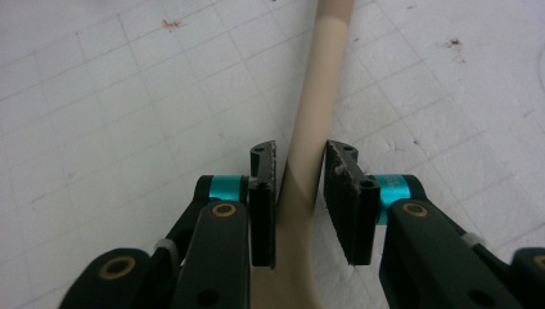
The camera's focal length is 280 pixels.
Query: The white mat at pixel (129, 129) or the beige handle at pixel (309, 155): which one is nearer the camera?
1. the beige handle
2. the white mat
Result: 1.
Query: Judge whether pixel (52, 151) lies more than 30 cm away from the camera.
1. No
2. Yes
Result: 1.
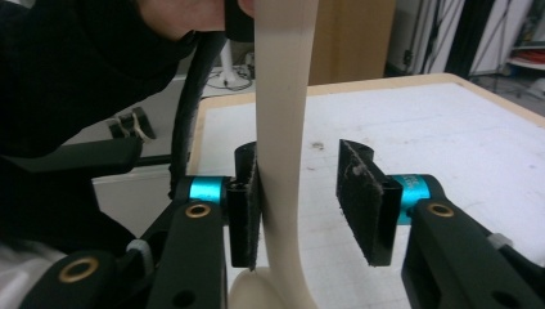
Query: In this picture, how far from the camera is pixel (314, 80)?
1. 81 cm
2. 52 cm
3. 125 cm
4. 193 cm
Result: 4.
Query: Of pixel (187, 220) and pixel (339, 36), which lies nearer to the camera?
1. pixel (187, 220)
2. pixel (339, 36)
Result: 1.
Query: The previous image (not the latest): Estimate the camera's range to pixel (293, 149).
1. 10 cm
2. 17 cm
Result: 1.
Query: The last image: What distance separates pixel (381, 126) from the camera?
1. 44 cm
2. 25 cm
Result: 1.
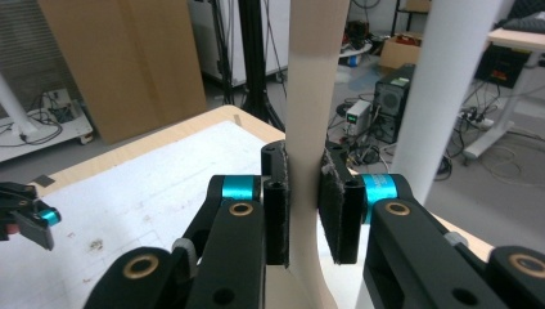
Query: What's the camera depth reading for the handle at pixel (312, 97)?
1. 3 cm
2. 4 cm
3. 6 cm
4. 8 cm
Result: 4.
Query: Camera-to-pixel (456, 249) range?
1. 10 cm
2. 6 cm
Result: 2.
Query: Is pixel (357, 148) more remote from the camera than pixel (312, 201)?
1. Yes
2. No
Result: 1.
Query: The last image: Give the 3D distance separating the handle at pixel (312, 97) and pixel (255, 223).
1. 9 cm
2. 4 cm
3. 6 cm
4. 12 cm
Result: 2.
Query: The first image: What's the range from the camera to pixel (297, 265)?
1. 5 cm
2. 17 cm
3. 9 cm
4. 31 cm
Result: 3.
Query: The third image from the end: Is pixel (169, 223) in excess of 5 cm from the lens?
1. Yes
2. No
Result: 1.
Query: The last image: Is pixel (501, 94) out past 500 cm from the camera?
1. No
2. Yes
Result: 1.
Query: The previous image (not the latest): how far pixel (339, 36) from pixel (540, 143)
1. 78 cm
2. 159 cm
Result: 2.
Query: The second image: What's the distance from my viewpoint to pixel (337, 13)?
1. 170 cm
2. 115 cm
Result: 1.
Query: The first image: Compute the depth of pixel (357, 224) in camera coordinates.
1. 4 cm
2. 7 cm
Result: 2.
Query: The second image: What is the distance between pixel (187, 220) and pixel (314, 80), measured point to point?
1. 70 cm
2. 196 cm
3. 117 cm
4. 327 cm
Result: 2.
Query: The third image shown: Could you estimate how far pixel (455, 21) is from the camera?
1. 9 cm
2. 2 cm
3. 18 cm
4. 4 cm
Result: 1.
